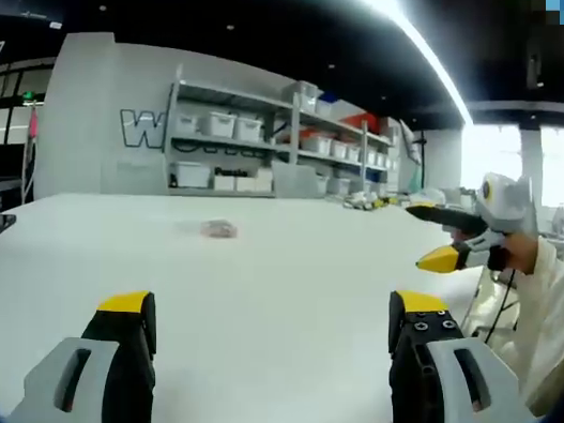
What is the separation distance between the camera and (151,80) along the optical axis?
212.0cm

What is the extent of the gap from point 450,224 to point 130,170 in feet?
4.965

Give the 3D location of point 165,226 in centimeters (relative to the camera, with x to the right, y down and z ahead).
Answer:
(-26.9, 3.8, 47.8)

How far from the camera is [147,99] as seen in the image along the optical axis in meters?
2.153

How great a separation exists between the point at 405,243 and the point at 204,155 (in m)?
2.704

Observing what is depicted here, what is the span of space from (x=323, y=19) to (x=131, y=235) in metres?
2.734

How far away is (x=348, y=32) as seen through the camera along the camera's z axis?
202.1 centimetres

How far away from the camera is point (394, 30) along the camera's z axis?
5.942 ft

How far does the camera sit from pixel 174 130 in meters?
2.063

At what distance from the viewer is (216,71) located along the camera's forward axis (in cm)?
258.8

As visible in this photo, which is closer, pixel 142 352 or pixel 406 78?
pixel 142 352

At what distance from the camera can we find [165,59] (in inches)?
84.50

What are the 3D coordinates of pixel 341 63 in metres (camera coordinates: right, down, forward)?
(0.908, -2.131, 2.734)

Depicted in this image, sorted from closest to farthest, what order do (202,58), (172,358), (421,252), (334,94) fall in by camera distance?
(172,358) → (421,252) → (202,58) → (334,94)

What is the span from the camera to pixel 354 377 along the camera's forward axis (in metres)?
0.119

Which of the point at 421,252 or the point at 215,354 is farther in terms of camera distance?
the point at 421,252

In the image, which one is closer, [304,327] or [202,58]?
[304,327]

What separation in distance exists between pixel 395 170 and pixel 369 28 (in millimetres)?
3220

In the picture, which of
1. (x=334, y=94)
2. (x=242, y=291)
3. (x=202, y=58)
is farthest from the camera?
(x=334, y=94)

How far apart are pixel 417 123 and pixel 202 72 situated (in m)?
4.762

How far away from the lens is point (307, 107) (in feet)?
9.247

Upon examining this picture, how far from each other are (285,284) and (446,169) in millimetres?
5405

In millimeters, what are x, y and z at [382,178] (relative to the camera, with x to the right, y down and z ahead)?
(2131, -669, 4445)
